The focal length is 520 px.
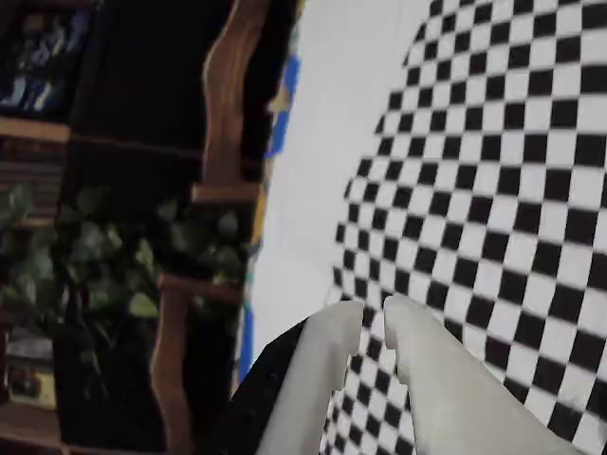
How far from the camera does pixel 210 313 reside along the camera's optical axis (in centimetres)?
107.4

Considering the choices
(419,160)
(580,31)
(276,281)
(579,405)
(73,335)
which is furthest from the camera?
(73,335)

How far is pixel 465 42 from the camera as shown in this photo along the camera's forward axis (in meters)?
0.328

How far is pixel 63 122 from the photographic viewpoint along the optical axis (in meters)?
1.026

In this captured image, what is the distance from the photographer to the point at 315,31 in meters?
0.572

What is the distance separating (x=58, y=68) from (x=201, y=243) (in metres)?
0.568

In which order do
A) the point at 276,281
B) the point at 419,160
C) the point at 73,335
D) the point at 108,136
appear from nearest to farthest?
the point at 419,160
the point at 276,281
the point at 73,335
the point at 108,136

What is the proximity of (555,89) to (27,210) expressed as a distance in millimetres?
961

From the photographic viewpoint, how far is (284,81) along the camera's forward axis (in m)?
0.637

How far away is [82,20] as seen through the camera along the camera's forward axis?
3.361ft

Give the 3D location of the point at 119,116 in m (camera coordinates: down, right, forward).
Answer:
(-0.236, -0.483, 1.024)

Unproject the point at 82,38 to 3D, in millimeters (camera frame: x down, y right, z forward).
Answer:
(-446, -623, 1026)

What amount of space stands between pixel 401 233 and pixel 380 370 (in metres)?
0.100

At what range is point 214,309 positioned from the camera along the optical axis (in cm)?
106.7

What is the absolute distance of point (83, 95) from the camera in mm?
997

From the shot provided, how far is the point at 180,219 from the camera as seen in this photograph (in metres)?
1.027

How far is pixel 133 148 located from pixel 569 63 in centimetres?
98.1

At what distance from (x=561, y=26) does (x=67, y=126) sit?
3.358 feet

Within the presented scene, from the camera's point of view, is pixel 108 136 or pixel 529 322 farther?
pixel 108 136

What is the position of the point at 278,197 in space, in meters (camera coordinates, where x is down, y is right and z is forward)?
(-0.030, -0.071, 0.590)

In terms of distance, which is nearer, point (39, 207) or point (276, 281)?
point (276, 281)

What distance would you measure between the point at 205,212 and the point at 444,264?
82.0 centimetres

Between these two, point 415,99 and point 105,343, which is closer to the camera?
point 415,99
